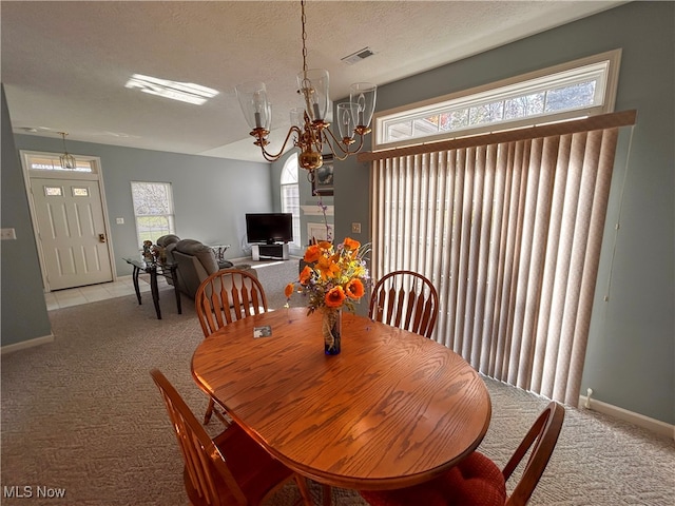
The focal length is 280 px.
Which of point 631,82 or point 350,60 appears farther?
point 350,60

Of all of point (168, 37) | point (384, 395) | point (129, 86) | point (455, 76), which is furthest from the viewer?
point (129, 86)

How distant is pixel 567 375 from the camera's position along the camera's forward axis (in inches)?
78.1

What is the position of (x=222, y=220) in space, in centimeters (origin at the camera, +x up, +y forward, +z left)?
(82, 707, 293)

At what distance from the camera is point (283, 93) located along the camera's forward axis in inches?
114

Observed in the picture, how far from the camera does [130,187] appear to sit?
5.54 metres

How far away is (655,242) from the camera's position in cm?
166

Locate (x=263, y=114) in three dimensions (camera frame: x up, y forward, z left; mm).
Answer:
(665, 1337, 357)

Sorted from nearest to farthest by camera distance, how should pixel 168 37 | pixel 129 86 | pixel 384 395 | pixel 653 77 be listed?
1. pixel 384 395
2. pixel 653 77
3. pixel 168 37
4. pixel 129 86

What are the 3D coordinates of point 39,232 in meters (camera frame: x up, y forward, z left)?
(0.34, 4.64, 4.96)

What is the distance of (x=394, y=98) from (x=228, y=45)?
150cm

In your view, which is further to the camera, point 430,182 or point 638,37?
point 430,182

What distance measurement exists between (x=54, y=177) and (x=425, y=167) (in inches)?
237

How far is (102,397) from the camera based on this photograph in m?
2.16

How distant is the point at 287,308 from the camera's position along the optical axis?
1833mm

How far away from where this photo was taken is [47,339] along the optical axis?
10.0 ft

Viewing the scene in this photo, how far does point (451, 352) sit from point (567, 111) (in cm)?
177

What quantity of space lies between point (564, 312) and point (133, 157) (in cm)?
705

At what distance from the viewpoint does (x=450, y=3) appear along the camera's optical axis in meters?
1.64

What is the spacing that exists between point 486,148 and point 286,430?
223 centimetres

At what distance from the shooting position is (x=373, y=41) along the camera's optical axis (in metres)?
2.00

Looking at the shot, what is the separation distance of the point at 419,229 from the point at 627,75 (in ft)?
5.11

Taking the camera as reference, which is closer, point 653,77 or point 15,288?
point 653,77
